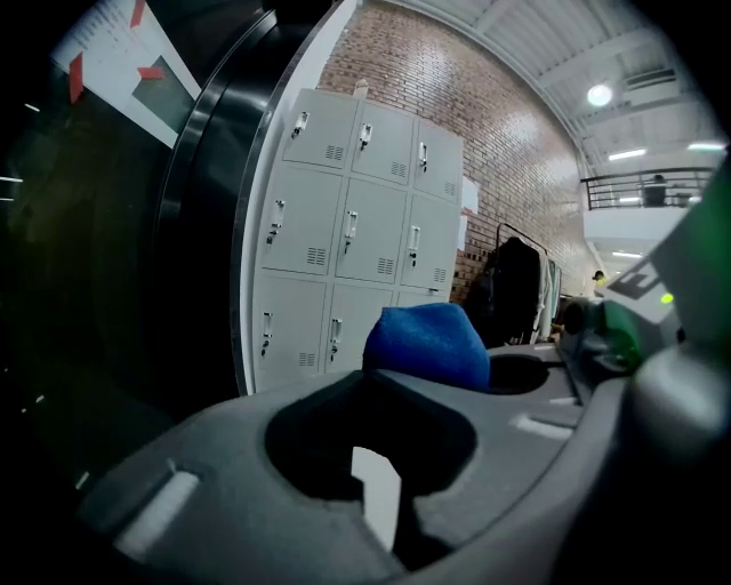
Input: Measure how far the point at (440, 199) and the cloth at (428, 344) are from each other.
Output: 85.7 cm
Input: In terms of distance from the camera, by what margin does the point at (324, 330) exceed the cloth at (428, 344)?
Output: 59.9 cm
Input: Camera distance of the point at (415, 251)?
Output: 74.1 cm
Input: Estimate how far from the lens the point at (372, 313) is.
Output: 73.4 cm
